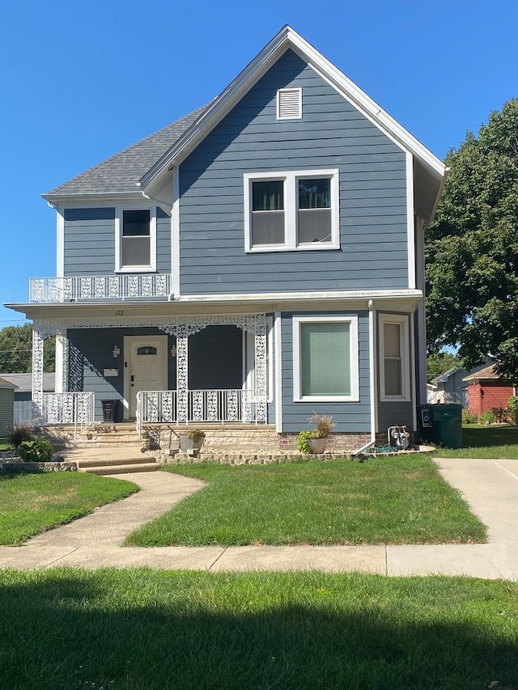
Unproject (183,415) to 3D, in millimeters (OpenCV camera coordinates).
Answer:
(-1720, 1601, 14680)

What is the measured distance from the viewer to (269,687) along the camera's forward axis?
328 cm

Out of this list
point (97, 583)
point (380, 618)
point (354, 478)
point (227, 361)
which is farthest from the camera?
point (227, 361)

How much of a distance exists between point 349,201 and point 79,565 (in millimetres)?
10467

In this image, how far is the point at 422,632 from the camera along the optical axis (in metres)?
3.96

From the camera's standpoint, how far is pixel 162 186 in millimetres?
15289

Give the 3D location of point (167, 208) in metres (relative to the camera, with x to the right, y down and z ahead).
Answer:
(-2.25, -3.38, 15.96)

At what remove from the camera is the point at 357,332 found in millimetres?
13891

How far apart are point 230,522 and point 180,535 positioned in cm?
65

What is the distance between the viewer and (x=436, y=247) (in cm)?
2300

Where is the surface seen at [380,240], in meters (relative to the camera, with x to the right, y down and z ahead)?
(2.66, -2.29, 14.18)

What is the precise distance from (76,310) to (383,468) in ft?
26.5

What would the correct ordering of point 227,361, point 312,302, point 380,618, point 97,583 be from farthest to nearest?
point 227,361
point 312,302
point 97,583
point 380,618

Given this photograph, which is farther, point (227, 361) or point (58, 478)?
point (227, 361)

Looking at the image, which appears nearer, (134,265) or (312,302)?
(312,302)

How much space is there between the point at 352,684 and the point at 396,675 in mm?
287

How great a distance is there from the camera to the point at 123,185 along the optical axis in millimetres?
17406

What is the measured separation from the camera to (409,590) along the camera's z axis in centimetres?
488

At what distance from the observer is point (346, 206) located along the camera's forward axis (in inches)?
562

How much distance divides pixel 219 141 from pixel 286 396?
19.7ft

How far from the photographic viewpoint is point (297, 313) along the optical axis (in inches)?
555

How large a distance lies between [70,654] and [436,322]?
2110 centimetres

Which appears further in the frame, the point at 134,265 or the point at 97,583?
the point at 134,265
